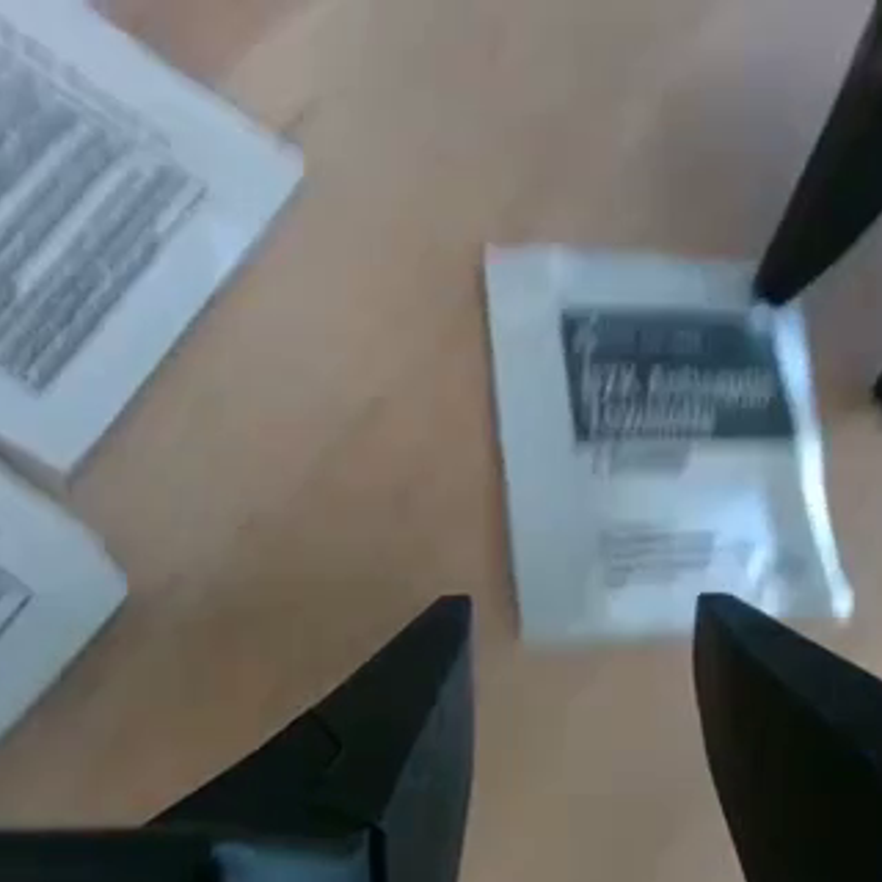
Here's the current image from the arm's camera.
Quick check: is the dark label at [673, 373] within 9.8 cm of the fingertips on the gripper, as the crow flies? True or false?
True
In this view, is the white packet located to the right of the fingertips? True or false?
True
